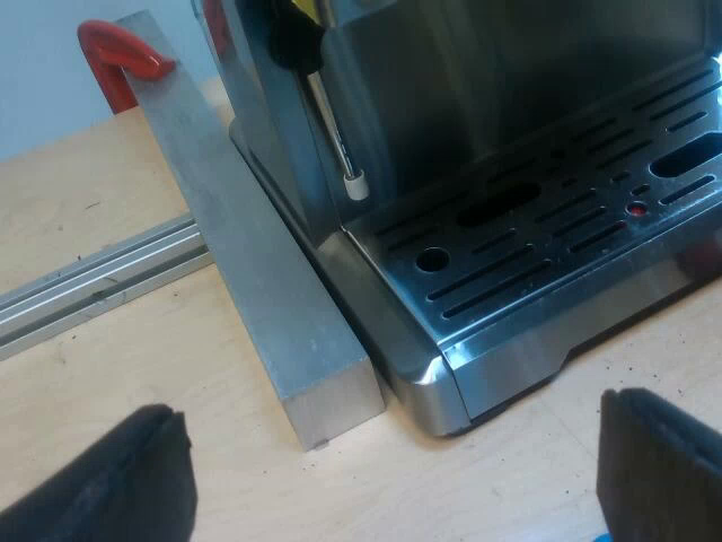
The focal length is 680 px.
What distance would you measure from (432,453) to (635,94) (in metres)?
0.274

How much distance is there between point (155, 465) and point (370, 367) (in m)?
0.258

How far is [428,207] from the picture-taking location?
0.419 m

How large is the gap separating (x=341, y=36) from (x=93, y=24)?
0.423 meters

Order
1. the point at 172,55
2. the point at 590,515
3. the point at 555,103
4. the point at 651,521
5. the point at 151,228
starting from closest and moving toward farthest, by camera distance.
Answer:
1. the point at 651,521
2. the point at 590,515
3. the point at 555,103
4. the point at 151,228
5. the point at 172,55

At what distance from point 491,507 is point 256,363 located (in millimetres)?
172

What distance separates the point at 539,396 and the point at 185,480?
29.0cm

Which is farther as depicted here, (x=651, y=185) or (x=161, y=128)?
(x=161, y=128)

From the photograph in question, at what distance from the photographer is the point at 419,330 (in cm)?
35.3

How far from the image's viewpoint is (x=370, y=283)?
387 mm

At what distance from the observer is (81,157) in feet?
2.132

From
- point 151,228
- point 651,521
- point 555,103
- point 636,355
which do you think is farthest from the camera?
point 151,228

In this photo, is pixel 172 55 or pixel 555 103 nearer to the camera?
pixel 555 103

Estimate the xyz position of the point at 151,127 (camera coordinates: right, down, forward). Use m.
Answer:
(-0.181, -0.134, 0.571)

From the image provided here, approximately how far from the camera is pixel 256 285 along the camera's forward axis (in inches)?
16.10

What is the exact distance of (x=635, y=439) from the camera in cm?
10.3

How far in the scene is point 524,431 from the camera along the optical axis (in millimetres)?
365

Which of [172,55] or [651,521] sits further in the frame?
[172,55]

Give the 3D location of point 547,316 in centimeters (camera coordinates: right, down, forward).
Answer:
(9.1, 1.4, 35.0)

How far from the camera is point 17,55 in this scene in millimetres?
666

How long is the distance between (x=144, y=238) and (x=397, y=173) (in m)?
0.205

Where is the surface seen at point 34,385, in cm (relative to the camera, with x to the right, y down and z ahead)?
(-22.2, 6.4, 45.6)

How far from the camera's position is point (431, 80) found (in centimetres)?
38.8
